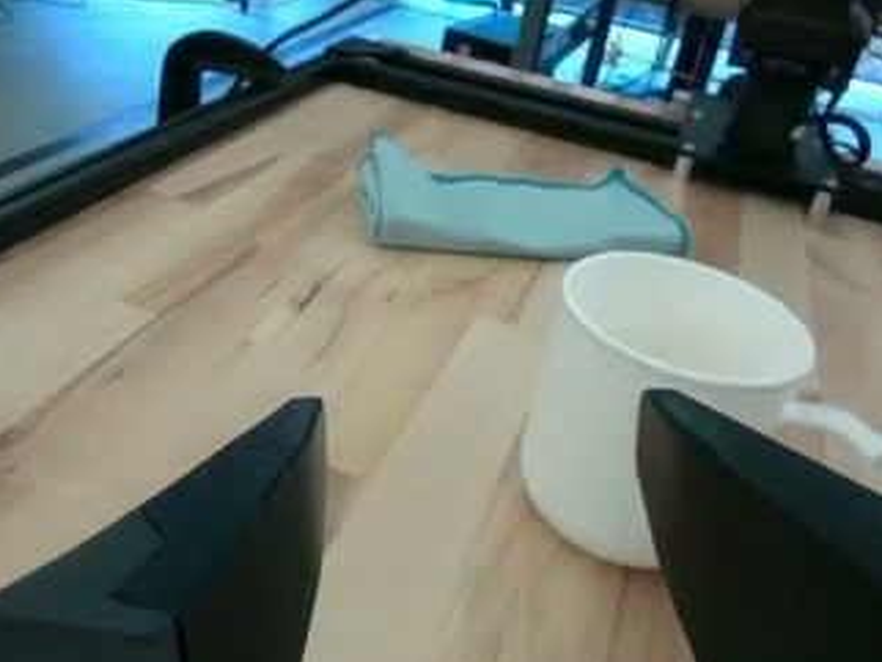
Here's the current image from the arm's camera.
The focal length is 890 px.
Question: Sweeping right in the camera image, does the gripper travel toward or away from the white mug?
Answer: toward

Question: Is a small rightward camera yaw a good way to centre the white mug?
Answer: yes

